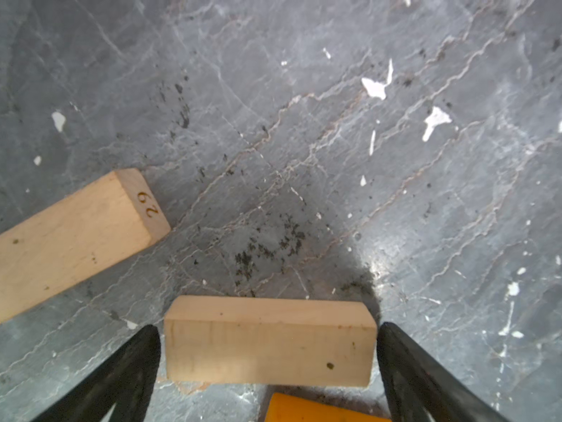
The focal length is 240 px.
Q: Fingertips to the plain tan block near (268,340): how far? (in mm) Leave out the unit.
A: 10
